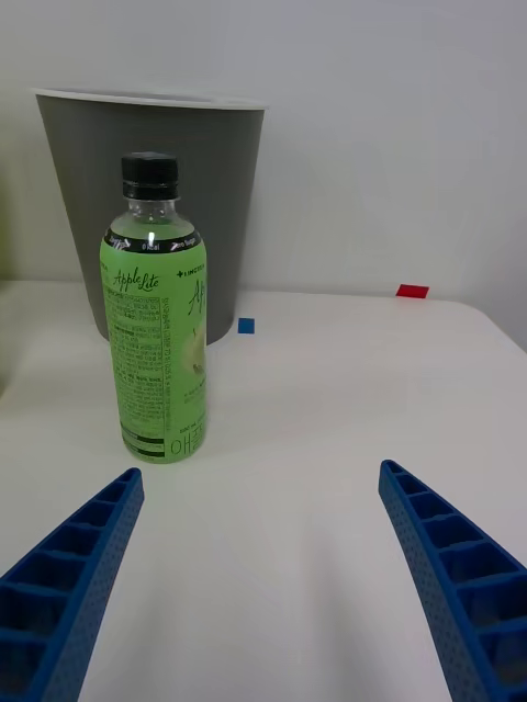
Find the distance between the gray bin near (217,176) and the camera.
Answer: approximately 36.3 cm
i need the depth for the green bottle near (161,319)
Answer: approximately 25.2 cm
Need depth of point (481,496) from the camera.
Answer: approximately 31.7 cm
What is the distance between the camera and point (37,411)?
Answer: approximately 35.6 cm
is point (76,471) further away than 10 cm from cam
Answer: yep
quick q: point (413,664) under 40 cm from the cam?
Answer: yep
